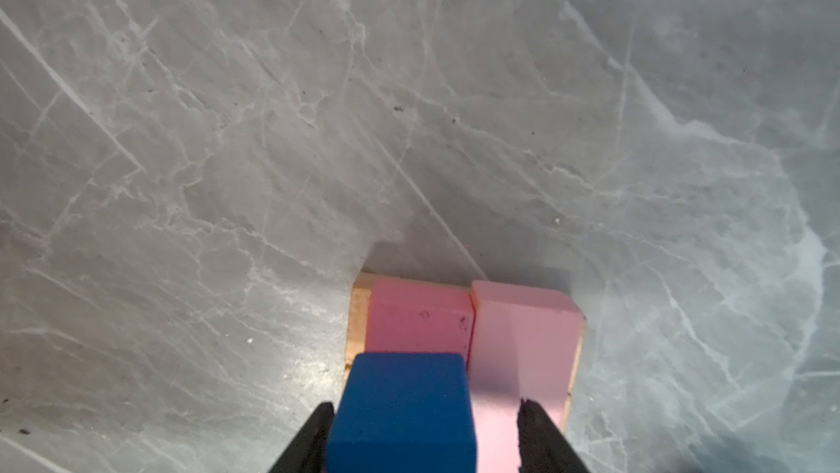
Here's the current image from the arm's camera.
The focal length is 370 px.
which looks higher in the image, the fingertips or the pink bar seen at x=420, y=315 The pink bar seen at x=420, y=315.
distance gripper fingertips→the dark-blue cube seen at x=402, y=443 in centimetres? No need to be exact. 2
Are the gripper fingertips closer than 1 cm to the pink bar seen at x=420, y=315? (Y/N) N.
